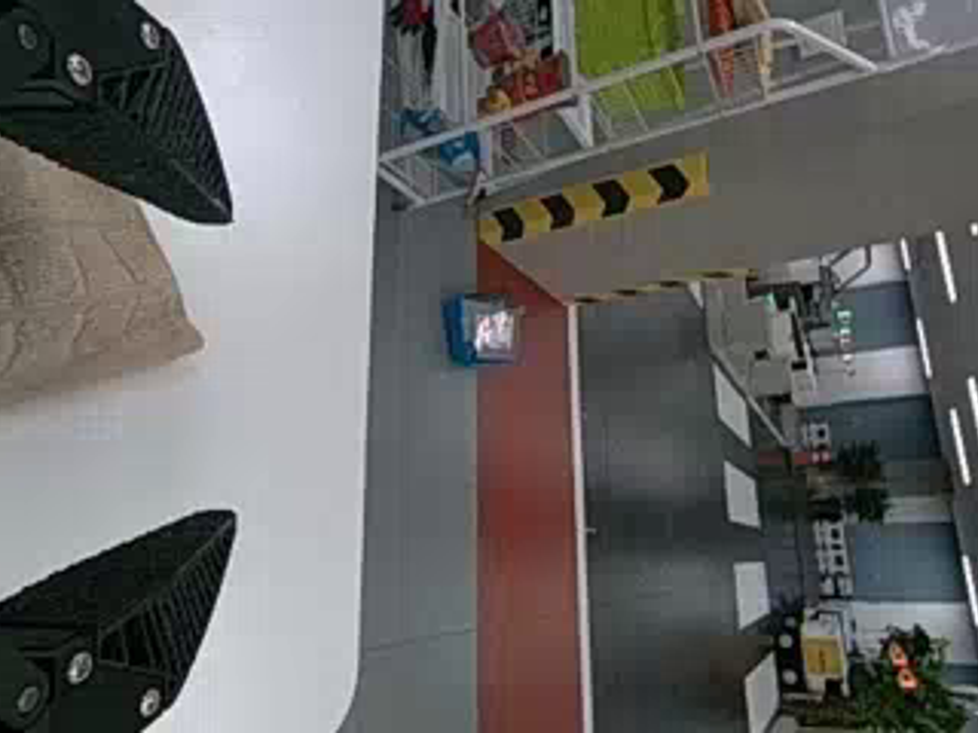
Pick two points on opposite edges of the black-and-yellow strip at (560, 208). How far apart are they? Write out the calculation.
Real span ~ 78.9 cm
Opposite edges: (481, 228), (707, 173)
Span in pixels = sqrt((707 - 481)**2 + (228 - 173)**2) = 233 px
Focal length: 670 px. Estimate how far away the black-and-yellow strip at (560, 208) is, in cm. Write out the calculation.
Distance from the camera = focal length * real span / span in pixels = 670 * 78.9 / 233 = 226.9 cm
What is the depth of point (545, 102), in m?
1.474
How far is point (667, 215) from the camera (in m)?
2.249
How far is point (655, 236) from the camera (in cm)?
240.4
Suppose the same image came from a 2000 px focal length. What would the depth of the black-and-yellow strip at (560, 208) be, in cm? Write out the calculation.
Distance from the camera = focal length * real span / span in pixels = 2000 * 78.9 / 233 = 677.3 cm
